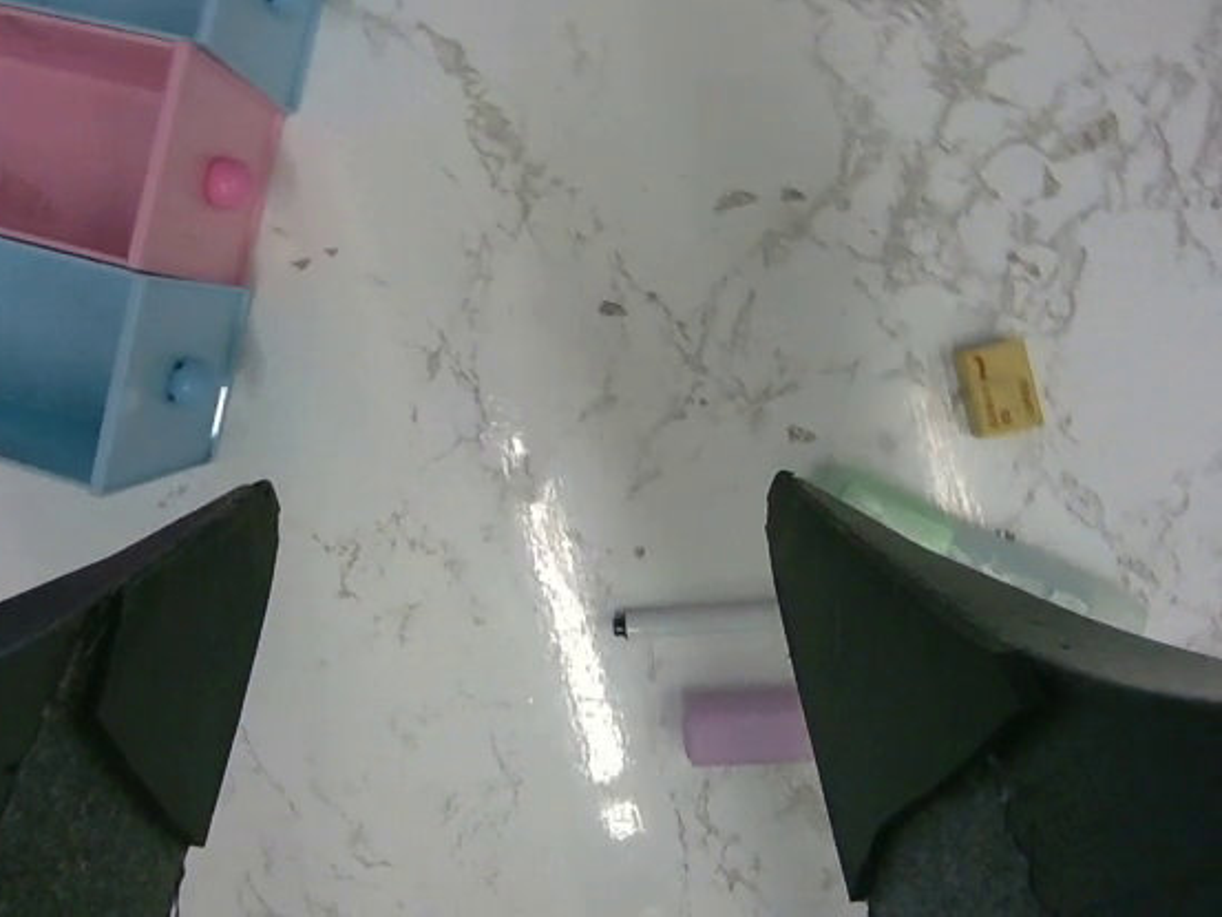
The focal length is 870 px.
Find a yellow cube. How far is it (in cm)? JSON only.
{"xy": [993, 374], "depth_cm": 30.5}
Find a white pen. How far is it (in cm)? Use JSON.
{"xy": [675, 619], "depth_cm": 32.9}
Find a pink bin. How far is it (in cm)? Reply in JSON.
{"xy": [96, 142], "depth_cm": 35.5}
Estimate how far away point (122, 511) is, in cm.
35.9
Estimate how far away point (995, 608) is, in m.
0.09
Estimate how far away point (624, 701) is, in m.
0.34
